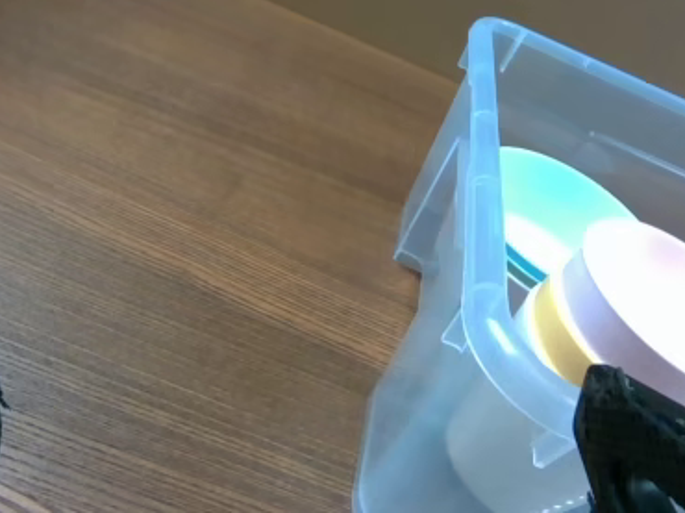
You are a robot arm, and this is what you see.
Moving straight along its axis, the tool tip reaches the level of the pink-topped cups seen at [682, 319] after 8.2 cm.
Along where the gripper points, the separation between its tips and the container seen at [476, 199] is 11.1 cm.
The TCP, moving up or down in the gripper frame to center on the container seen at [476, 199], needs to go 2.4 cm down.
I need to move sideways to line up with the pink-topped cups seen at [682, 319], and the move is 12.6 cm right.
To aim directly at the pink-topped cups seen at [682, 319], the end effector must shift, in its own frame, down.
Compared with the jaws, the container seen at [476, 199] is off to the right.
